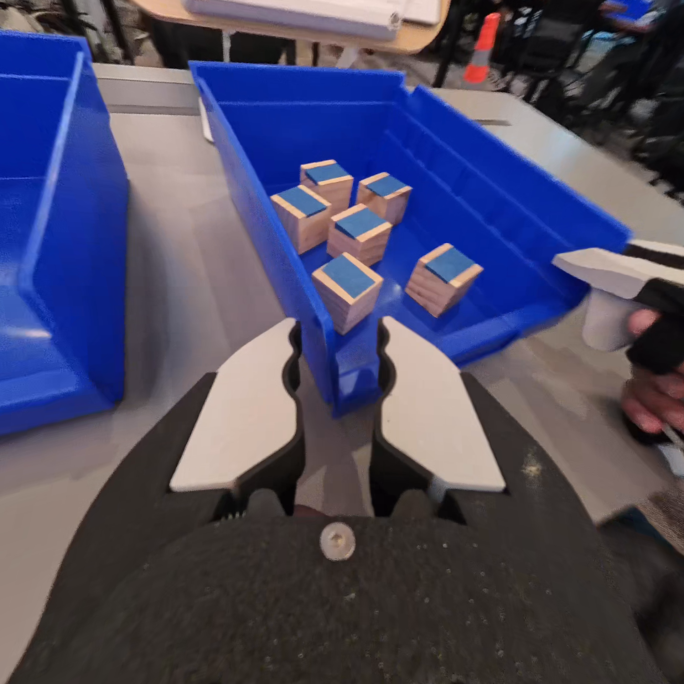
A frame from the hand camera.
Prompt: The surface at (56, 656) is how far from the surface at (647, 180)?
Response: 371.6 cm.

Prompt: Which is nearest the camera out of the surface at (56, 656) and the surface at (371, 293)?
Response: The surface at (56, 656).

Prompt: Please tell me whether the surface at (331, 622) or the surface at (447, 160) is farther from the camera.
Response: The surface at (447, 160).

